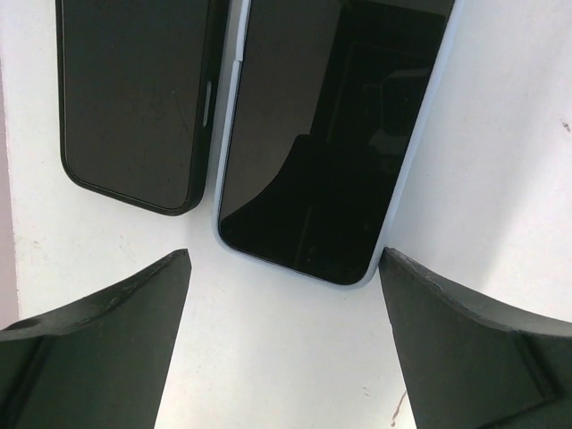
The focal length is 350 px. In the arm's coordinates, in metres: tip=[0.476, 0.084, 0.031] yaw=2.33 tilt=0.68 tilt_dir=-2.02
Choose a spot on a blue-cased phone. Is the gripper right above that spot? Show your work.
Blue-cased phone: at (331, 134)
Where the gripper would land: (284, 258)
Gap right in the image ~ 0.019 m
Gap up in the image ~ 0.052 m
Image right, in the arm's axes = (cos(yaw), sin(yaw)) = (cos(2.33), sin(2.33)) = (-0.688, 0.725)
Image up, in the arm's axes = (-sin(yaw), cos(yaw)) = (-0.725, -0.688)
Move = gap right * image right + gap up * image up = 0.019 * (-0.688, 0.725) + 0.052 * (-0.725, -0.688) = (-0.051, -0.022) m
New position = tip + move = (0.476, 0.084) + (-0.051, -0.022) = (0.425, 0.062) m
Length of the move = sqrt((-0.051)**2 + (-0.022)**2) = 0.056 m
Lined up (within 0.02 m)? 0.056 >= 0.02, so no
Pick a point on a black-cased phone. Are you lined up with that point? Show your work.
Black-cased phone: at (135, 99)
Where the gripper would land: (284, 258)
Gap right in the image ~ -0.063 m
Gap up in the image ~ 0.066 m
Image right, in the arm's axes = (cos(yaw), sin(yaw)) = (cos(2.33), sin(2.33)) = (-0.688, 0.725)
Image up, in the arm's axes = (-sin(yaw), cos(yaw)) = (-0.725, -0.688)
Move = gap right * image right + gap up * image up = -0.063 * (-0.688, 0.725) + 0.066 * (-0.725, -0.688) = (-0.005, -0.091) m
New position = tip + move = (0.476, 0.084) + (-0.005, -0.091) = (0.471, -0.007) m
Length of the move = sqrt((-0.005)**2 + (-0.091)**2) = 0.091 m
Lined up (within 0.02 m)? 0.091 >= 0.02, so no
